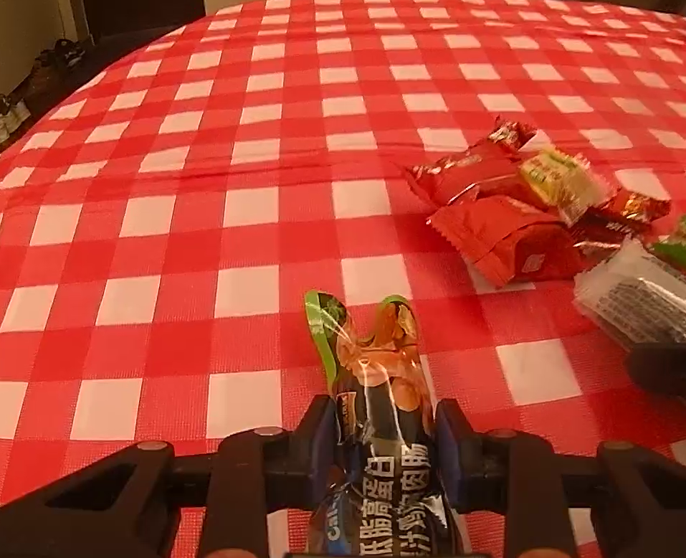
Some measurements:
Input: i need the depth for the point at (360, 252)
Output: Depth: 24.1 centimetres.
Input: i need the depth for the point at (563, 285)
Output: Depth: 22.2 centimetres.
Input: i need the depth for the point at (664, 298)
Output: Depth: 16.6 centimetres.
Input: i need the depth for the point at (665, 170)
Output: Depth: 28.4 centimetres.
